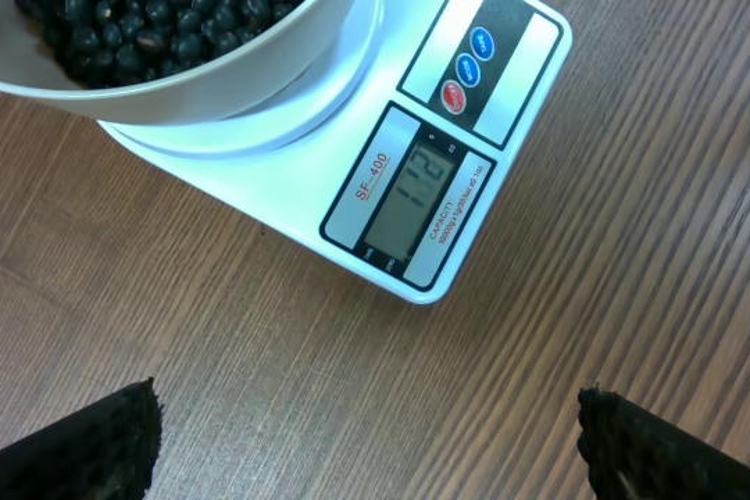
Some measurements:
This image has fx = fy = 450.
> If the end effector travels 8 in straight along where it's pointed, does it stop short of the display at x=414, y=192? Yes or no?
No.
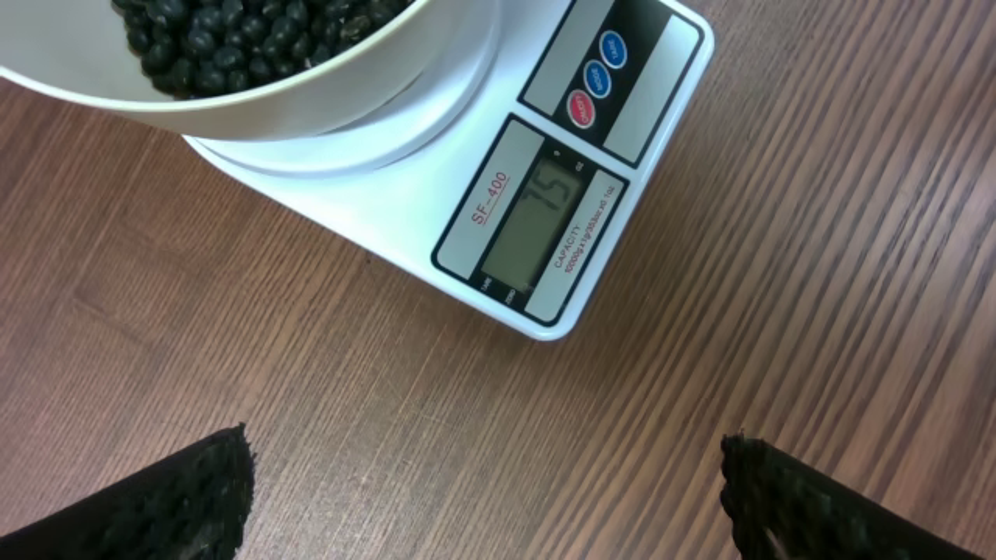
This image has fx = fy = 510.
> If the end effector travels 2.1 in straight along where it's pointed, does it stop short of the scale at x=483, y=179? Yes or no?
Yes.
